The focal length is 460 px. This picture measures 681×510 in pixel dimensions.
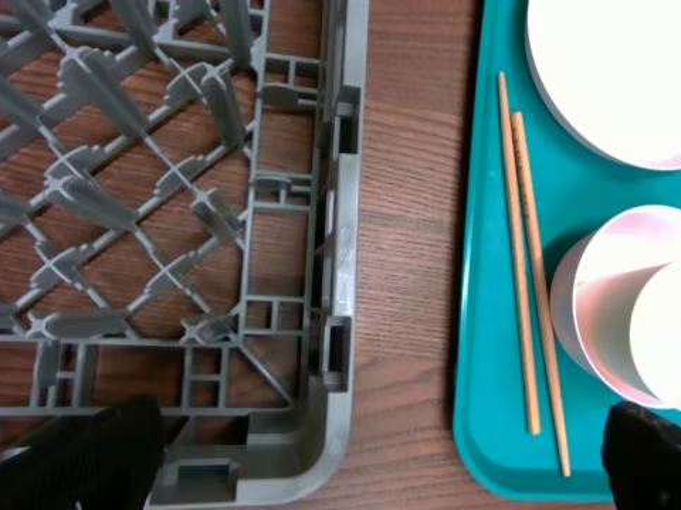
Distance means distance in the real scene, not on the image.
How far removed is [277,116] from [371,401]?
0.601ft

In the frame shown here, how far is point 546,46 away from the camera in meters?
0.305

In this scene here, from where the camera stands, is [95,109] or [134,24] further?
[95,109]

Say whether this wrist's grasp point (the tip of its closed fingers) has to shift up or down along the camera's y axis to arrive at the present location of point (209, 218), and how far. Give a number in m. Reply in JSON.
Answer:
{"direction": "up", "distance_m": 0.050}

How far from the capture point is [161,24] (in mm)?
279

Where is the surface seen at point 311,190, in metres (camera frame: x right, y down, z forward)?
(-0.016, -0.038, 0.273)

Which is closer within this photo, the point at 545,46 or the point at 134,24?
the point at 134,24

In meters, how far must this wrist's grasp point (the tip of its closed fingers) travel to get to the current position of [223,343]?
0.176

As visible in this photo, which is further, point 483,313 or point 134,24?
point 483,313

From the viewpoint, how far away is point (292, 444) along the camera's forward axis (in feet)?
0.679

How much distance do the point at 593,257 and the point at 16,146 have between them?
1.110ft

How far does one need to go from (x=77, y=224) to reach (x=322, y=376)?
0.569ft

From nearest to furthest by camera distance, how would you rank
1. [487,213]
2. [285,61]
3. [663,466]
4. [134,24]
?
[663,466], [134,24], [285,61], [487,213]

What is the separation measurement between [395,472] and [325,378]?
129mm

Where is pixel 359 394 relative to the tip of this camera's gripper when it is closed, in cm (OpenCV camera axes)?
(0.4, 5.1, 18.5)

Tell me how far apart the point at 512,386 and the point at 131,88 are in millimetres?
297

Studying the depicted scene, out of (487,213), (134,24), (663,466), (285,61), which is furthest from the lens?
(487,213)

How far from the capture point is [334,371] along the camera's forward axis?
19.1 cm

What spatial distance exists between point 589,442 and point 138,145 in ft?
1.114

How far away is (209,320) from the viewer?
9.38 inches

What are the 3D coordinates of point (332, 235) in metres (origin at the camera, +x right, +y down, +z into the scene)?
(-0.003, -0.008, 0.191)

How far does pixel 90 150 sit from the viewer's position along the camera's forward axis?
249 millimetres

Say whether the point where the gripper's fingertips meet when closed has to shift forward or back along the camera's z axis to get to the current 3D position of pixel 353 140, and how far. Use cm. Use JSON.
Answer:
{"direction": "forward", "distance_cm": 9.6}

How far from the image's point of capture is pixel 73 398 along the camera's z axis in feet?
0.810

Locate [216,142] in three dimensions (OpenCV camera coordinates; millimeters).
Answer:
(-73, -67, 283)

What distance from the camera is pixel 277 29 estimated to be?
293mm

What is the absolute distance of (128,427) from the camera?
0.285ft
